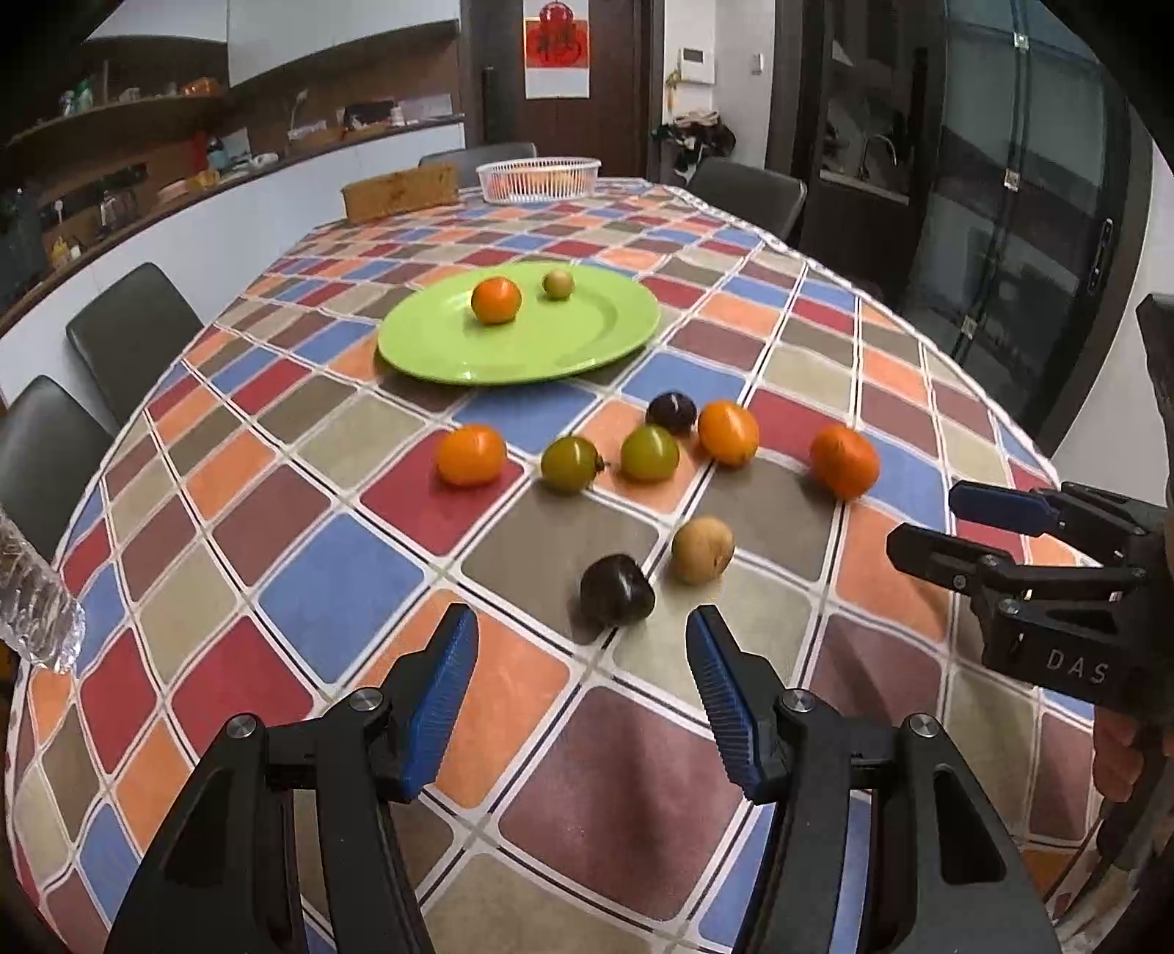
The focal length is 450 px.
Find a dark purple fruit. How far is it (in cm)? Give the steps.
Location: (617, 594)
Endpoints: (610, 554), (620, 625)
Size in the image = √((620 − 610)² + (625 − 554)²) = 72 px
Real size ≈ 2.6 cm
Depth = focal length × real size / size in the image = 450 × 2.6 / 72 = 16.2 cm
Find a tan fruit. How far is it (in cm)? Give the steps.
Location: (703, 544)
Endpoints: (703, 516), (703, 583)
Size in the image = 583 − 516 = 67 px
Real size ≈ 2.6 cm
Depth = focal length × real size / size in the image = 450 × 2.6 / 67 = 17.5 cm
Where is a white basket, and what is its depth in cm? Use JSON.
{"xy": [519, 180], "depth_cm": 70.4}
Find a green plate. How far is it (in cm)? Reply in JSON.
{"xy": [430, 336], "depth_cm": 31.9}
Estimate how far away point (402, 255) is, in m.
0.525
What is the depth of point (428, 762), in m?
0.073
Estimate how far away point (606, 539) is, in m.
0.200
